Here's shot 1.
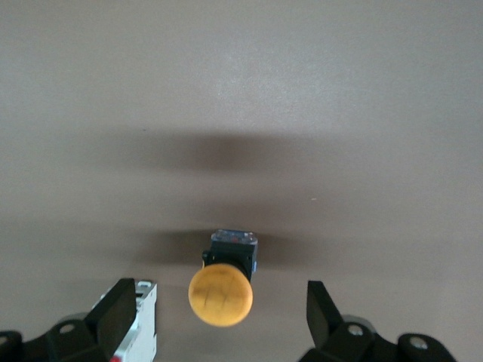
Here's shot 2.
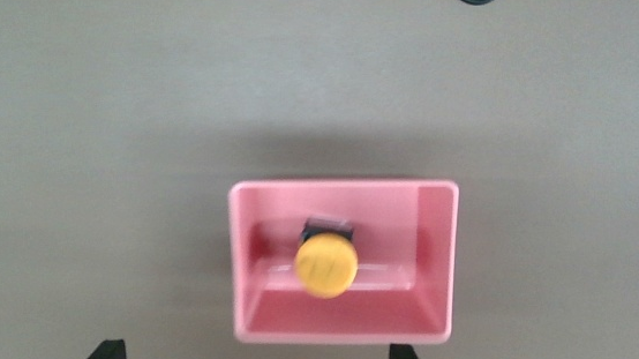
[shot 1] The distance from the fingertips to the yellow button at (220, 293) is 1.0cm.
